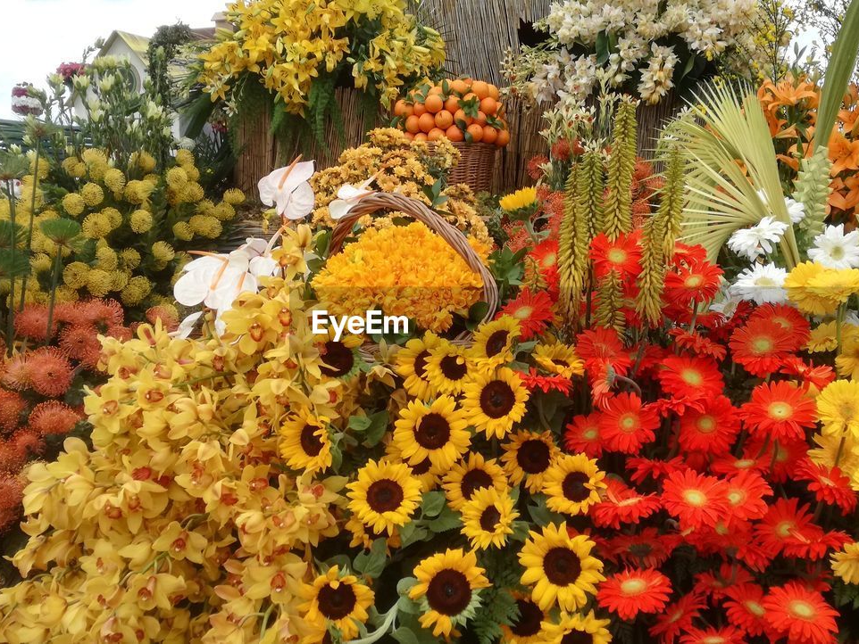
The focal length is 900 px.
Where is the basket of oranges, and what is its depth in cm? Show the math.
Location: (459, 125)
Opposite edges: (418, 86), (494, 155)
Span in the image = √((494 − 418)² + (155 − 86)²) = 103 px
Physical span ≈ 34.1 cm
Distance = focal length × physical span ÷ span in the image = 900 × 34.1 ÷ 103 = 298.0 cm
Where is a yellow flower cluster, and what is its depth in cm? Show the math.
Location: (400, 276)
Opposite edges: (318, 274), (480, 281)
Span in the image = √((480 − 318)² + (281 − 274)²) = 162 px
Physical span ≈ 27.7 cm
Distance = focal length × physical span ÷ span in the image = 900 × 27.7 ÷ 162 = 153.9 cm
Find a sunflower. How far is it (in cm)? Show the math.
Location: (559, 567)
Opposite edges: (538, 532), (582, 606)
Span in the image = √((582 − 538)² + (606 − 532)²) = 86 px
Physical span ≈ 12.3 cm
Distance = focal length × physical span ÷ span in the image = 900 × 12.3 ÷ 86 = 128.7 cm
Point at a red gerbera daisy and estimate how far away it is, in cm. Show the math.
Location: (635, 593)
Opposite edges: (596, 598), (670, 588)
Span in the image = √((670 − 596)² + (598 − 588)²) = 75 px
Physical span ≈ 10.6 cm
Distance = focal length × physical span ÷ span in the image = 900 × 10.6 ÷ 75 = 127.2 cm
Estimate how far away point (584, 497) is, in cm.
135.8
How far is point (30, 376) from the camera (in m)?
1.81
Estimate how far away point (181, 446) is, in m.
1.46
